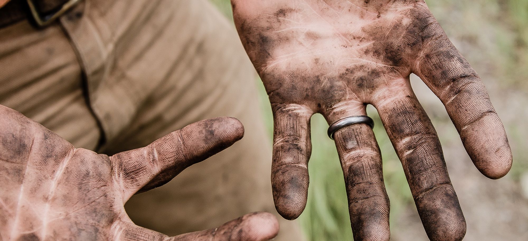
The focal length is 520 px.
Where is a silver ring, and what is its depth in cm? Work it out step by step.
Pixel: (349, 122)
Endpoints: (328, 129), (371, 118)
Size in the image = √((371 − 328)² + (129 − 118)²) = 44 px
True size ≈ 2.1 cm
Distance from the camera = focal length × true size / size in the image = 520 × 2.1 / 44 = 24.8 cm
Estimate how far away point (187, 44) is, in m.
0.312
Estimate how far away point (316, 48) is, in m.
0.267
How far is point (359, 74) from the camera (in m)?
0.254
